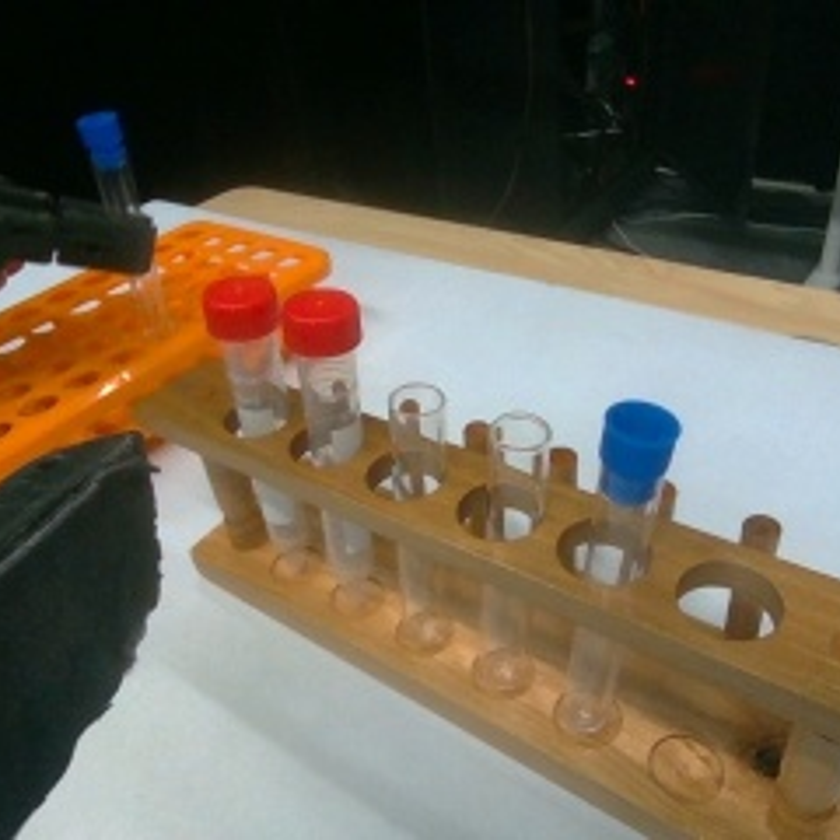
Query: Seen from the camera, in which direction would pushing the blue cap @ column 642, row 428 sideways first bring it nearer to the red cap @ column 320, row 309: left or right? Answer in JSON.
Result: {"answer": "left"}
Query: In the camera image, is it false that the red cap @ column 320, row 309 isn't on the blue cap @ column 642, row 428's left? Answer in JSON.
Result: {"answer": "yes"}
